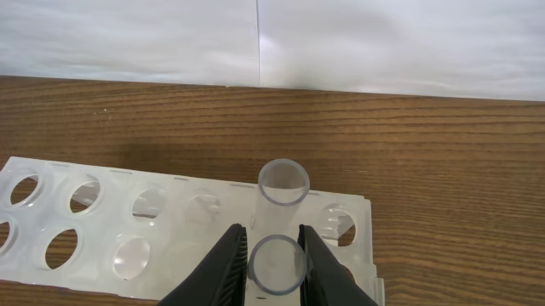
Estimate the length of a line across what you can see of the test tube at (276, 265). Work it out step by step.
True size ~ 1.6 cm
Opposite edges: (249, 265), (306, 265)
Size in the image = 306 - 249 = 57 px
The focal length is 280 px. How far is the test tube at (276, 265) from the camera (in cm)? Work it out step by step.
Depth = focal length * true size / size in the image = 280 * 1.6 / 57 = 7.9 cm
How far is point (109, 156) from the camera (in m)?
0.247
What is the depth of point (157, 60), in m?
0.261
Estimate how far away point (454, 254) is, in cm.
20.9
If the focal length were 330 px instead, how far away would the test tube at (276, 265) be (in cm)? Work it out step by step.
Depth = focal length * true size / size in the image = 330 * 1.6 / 57 = 9.3 cm
